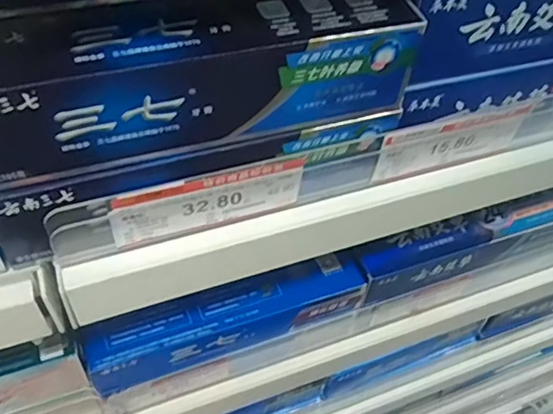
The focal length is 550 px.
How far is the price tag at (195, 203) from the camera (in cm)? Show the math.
Opposite edges: (109, 224), (302, 178)
Actual size ≈ 10.2 cm
Apparent size = sqrt((302 - 109)^2 + (224 - 178)^2) = 198 px
Depth = focal length * actual size / apparent size = 550 * 10.2 / 198 = 28.3 cm
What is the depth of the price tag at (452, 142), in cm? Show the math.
Opposite edges: (378, 157), (525, 118)
Actual size ≈ 9.1 cm
Apparent size = sqrt((525 - 378)^2 + (157 - 118)^2) = 152 px
Depth = focal length * actual size / apparent size = 550 * 9.1 / 152 = 32.9 cm
